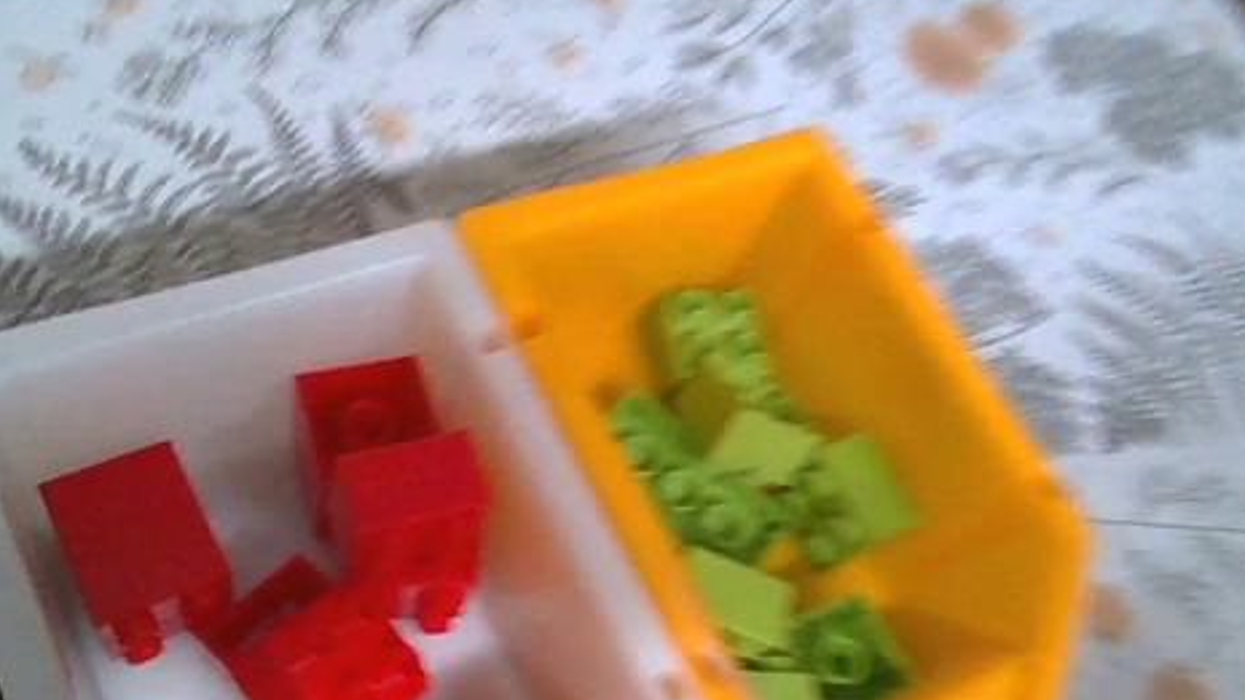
Prompt: Can you estimate how far the floral-printed table cover @ (49, 79) is from the red lego @ (127, 516)?
Response: roughly 16.8 centimeters

Prompt: Give an estimate of the overall length of the red lego @ (127, 516).
Response: roughly 4.4 centimeters

